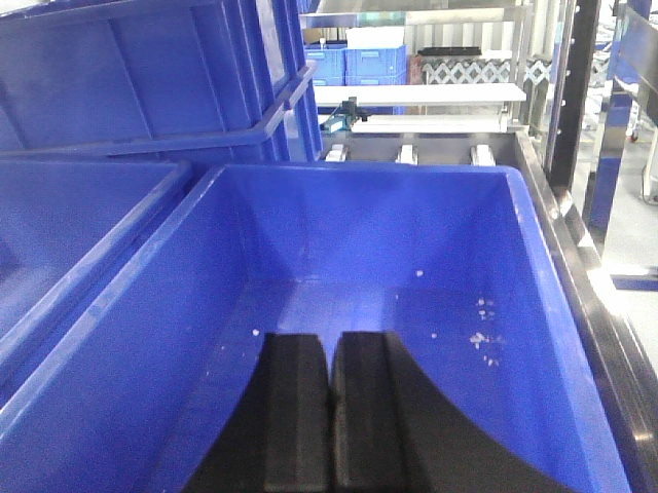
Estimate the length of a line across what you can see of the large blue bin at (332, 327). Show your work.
Physical size ≈ 35.0 cm
Opposite edges: (72, 327), (574, 327)
Size in the image = 574 − 72 = 502 px
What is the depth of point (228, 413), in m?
0.498
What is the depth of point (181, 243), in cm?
49.3
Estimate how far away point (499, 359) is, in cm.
53.4
